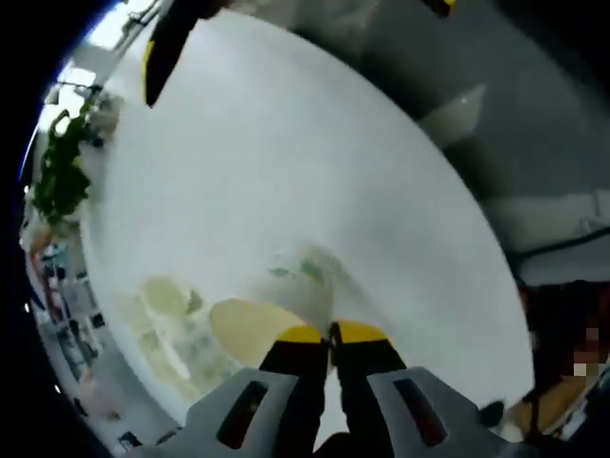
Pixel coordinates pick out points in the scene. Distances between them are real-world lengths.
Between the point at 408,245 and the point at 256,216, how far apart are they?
142 millimetres

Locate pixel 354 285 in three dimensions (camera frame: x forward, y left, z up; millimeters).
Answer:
(176, -24, -45)

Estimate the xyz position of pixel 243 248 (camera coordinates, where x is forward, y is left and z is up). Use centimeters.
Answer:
(19.4, 8.5, -1.4)

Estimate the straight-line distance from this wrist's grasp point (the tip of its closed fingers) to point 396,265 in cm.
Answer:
8.0

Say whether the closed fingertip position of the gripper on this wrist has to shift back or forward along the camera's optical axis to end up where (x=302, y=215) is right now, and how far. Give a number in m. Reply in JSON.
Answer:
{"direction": "forward", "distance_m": 0.054}

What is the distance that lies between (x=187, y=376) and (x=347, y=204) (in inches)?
9.40

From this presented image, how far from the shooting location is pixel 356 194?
0.17 meters

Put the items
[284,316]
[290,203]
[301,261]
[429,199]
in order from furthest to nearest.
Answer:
[290,203] → [429,199] → [301,261] → [284,316]

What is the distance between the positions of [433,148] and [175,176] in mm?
302

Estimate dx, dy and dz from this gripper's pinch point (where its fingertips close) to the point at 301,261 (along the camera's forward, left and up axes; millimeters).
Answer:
(7, 14, 33)

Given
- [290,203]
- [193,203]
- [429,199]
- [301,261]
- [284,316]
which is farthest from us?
[193,203]

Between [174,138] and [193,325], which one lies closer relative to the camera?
[193,325]

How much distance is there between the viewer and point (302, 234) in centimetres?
18.0

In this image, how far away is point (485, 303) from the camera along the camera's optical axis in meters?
0.15

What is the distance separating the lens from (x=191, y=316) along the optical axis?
7.23 inches

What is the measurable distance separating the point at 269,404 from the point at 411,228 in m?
0.16

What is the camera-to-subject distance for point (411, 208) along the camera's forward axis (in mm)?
160

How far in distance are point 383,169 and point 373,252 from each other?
0.234 ft

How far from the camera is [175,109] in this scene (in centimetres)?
20.3

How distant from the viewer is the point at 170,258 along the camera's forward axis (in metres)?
0.22

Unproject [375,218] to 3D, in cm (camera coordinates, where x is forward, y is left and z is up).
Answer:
(16.7, -4.0, 1.4)

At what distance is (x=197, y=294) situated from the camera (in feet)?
0.71

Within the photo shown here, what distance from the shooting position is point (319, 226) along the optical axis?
0.18 metres

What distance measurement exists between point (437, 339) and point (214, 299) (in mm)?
253

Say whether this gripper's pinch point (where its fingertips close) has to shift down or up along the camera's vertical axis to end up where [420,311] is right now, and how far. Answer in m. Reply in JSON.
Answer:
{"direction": "down", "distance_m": 0.021}

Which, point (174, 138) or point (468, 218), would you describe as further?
point (174, 138)

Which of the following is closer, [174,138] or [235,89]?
[235,89]
